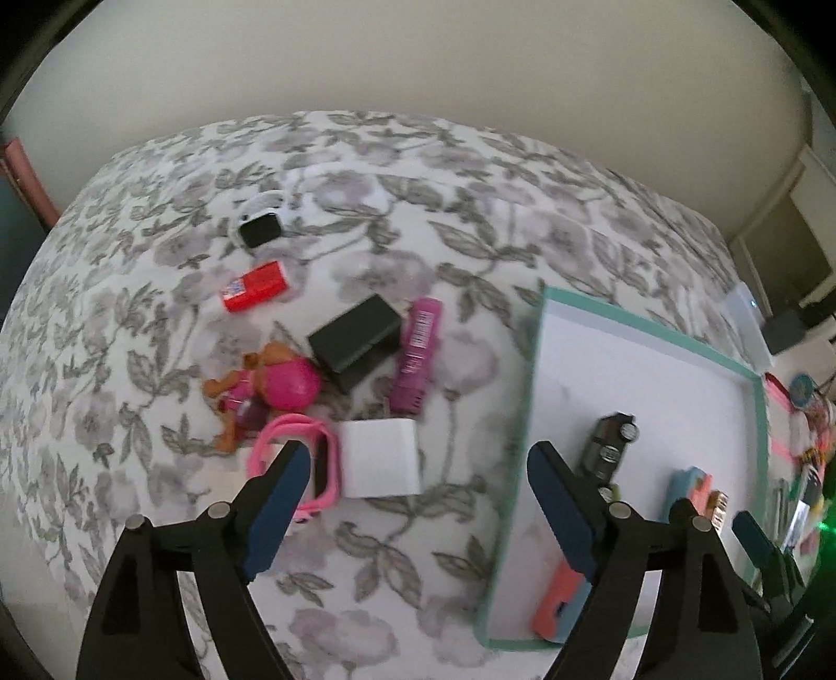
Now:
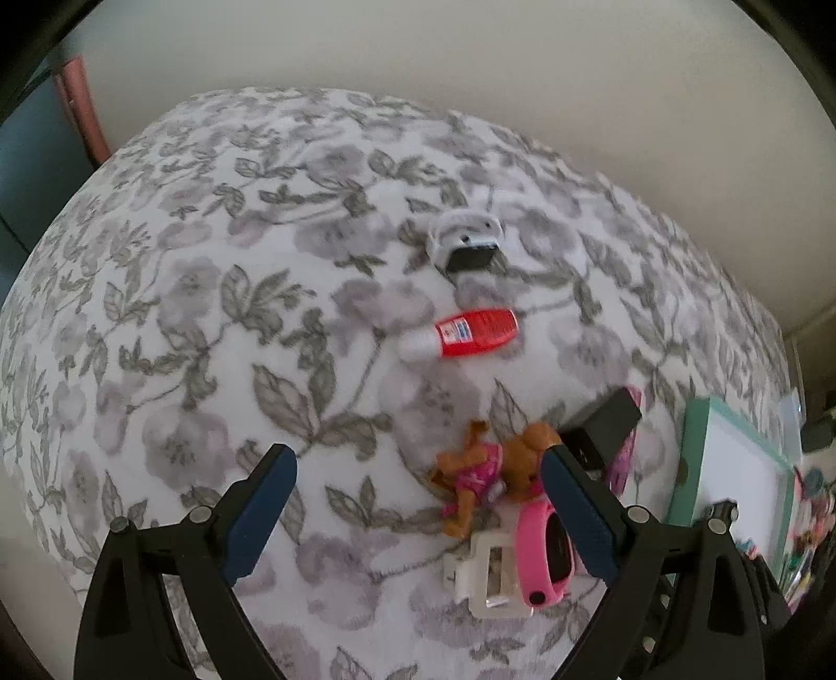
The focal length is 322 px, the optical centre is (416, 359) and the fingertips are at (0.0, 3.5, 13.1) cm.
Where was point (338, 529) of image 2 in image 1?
[168, 457]
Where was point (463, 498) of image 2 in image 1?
[229, 418]
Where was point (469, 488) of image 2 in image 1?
[231, 408]
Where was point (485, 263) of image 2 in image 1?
[279, 231]
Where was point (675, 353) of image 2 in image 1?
[512, 258]
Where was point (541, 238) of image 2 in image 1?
[334, 194]
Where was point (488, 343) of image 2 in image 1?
[258, 292]
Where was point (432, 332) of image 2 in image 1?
[219, 296]
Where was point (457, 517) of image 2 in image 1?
[225, 434]
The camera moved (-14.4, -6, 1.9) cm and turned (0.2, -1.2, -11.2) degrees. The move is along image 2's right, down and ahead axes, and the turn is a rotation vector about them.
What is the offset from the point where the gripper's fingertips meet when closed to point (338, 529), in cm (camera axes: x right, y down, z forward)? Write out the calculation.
In image 1: (168, 457)
Lens distortion: too large to triangulate
Estimated depth ≈ 16.0 cm
Right of the camera ≈ -4.4 cm
Down from the camera ≈ 9.6 cm
From the fingertips = (right, down, depth) − fingertips = (-4.4, 9.6, 16.0) − (0.0, 3.5, 13.1) = (-4.4, 6.1, 2.9) cm
If I closed now, would that point be between the fingertips? no
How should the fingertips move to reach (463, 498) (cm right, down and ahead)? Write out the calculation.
In image 1: (229, 418)
Lens distortion: too large to triangulate
Estimated depth ≈ 15.6 cm
Right of the camera ≈ 2.5 cm
Down from the camera ≈ 7.3 cm
From the fingertips = (right, down, depth) − fingertips = (2.5, 7.3, 15.6) − (0.0, 3.5, 13.1) = (2.5, 3.8, 2.5) cm
If I closed now, would that point be between the fingertips? no
